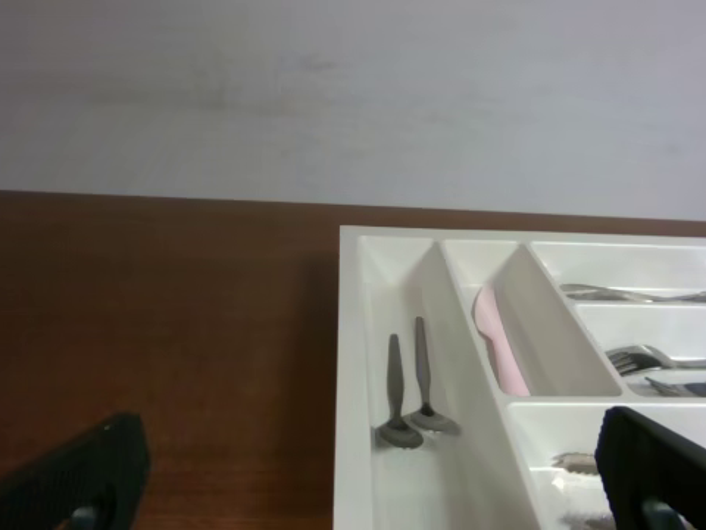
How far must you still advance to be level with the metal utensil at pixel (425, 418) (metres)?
0.163 m
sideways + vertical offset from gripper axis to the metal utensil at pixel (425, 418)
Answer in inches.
right by 1.3 in, down by 6.0 in
